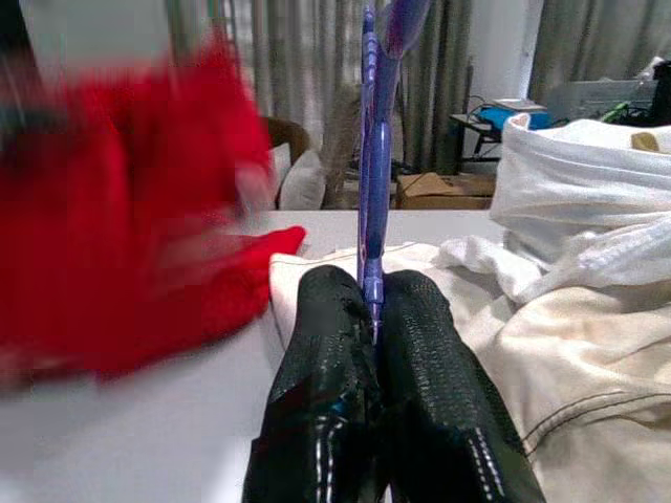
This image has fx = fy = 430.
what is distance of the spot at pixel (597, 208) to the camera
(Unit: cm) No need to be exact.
26 cm

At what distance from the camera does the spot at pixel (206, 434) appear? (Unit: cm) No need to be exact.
27 cm

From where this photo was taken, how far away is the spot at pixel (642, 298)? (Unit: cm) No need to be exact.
23 cm

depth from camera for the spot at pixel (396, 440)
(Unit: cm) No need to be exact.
6 cm

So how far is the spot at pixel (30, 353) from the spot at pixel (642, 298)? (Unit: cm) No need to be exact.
38 cm

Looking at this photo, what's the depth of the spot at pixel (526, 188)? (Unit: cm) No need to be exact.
30 cm

